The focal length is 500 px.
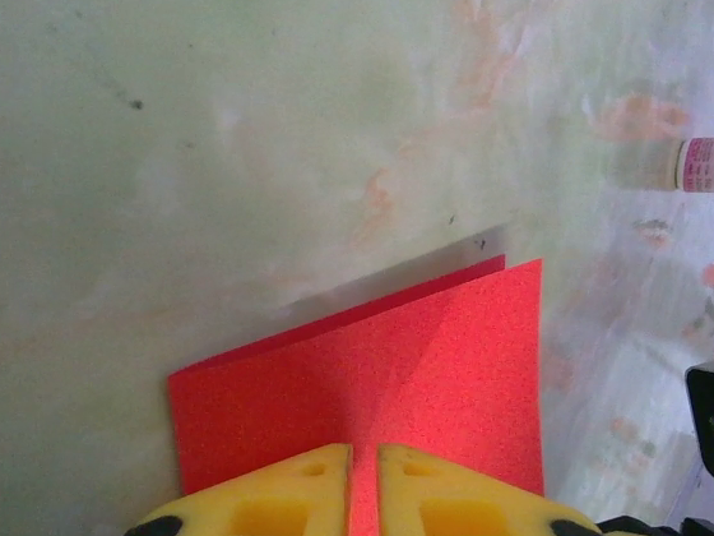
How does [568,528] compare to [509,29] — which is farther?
[509,29]

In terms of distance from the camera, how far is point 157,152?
65mm

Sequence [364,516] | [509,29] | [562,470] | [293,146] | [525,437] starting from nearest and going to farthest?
[293,146]
[364,516]
[509,29]
[525,437]
[562,470]

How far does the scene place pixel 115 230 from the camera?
0.062 metres

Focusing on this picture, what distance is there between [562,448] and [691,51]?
21.2cm

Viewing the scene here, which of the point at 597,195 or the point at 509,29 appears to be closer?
the point at 509,29

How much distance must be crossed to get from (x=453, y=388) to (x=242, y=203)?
0.072 m

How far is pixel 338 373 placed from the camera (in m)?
0.091

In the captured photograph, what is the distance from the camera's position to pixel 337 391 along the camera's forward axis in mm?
91

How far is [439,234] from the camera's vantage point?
0.375 ft

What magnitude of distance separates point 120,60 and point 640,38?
0.675 feet

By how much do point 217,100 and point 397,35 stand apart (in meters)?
0.042

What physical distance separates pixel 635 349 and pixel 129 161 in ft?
0.912

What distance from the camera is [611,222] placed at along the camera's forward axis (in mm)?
205

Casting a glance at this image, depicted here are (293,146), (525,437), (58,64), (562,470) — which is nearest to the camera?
(58,64)

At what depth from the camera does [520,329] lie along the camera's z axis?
144 mm

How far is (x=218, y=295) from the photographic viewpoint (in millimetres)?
75

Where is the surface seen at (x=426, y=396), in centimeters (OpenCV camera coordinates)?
(1.6, 2.9, 11.3)

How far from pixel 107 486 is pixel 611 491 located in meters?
0.297

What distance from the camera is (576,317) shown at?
7.55 inches

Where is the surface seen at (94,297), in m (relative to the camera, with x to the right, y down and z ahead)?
(-0.033, 0.004, 0.062)

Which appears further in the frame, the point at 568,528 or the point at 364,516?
the point at 364,516

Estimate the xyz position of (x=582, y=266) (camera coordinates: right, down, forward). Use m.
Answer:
(0.084, -0.001, 0.187)
